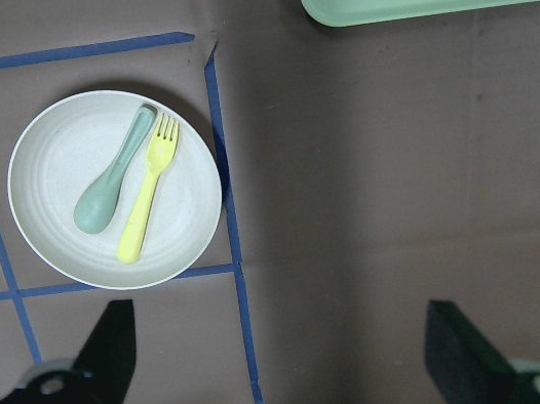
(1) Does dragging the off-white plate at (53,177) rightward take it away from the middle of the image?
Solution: no
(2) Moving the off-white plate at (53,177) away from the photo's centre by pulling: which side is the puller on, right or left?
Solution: left
